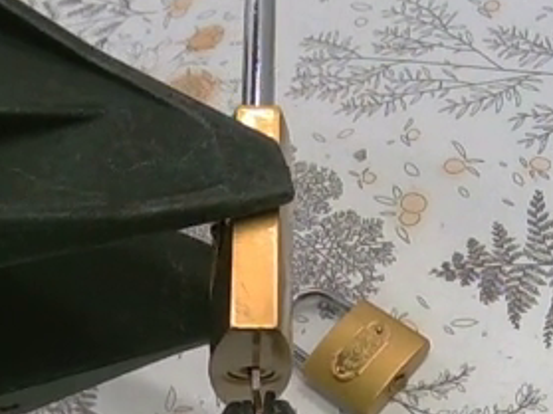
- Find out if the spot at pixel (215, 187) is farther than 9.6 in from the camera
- No
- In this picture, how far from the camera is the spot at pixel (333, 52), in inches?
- 15 in
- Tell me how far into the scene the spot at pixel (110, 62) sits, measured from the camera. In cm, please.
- 14 cm
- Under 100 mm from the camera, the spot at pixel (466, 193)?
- No
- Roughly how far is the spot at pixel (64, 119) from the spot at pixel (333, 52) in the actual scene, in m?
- 0.27 m
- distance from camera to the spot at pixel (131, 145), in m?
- 0.13 m
